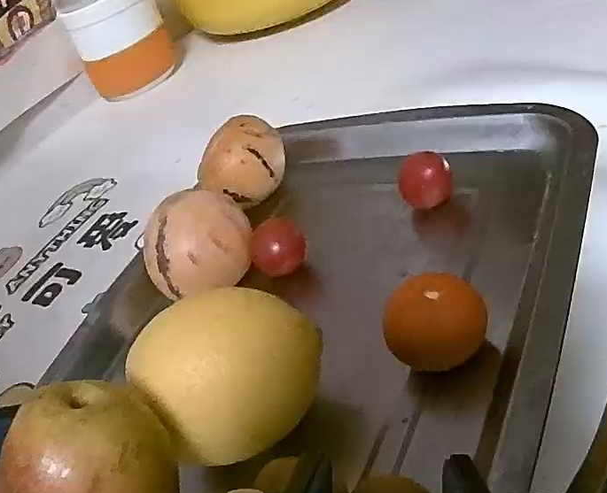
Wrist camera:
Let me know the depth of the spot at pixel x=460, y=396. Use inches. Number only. 8.0
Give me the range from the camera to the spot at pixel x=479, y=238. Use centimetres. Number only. 26.1
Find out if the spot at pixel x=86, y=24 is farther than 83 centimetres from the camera no
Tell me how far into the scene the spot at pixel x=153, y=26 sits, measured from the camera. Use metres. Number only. 0.537
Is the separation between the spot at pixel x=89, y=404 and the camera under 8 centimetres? no
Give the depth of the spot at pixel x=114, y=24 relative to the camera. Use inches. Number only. 20.2
